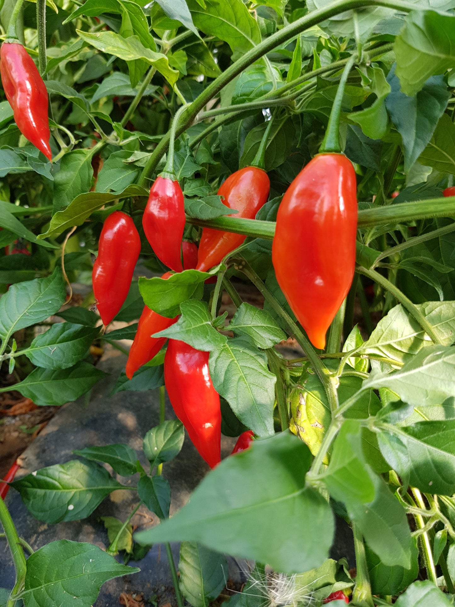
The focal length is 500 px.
- depth to the pepper stem @ (335, 115) (mm): 186
- pixel (3, 327) to the pepper stem @ (335, 115) dist (mm): 214
- the small red pepper @ (195, 397) camera depth (mm): 234
- est. distance the small red pepper @ (195, 397) to the red chili pepper @ (317, 243) (mm): 97
- the red chili pepper @ (317, 243) distance to camera (mm): 182
- pixel (264, 471) depth (mm): 142
- distance from pixel (283, 130) to pixel (264, 471) (mm): 191
- distance from camera to pixel (3, 327) (mm): 288
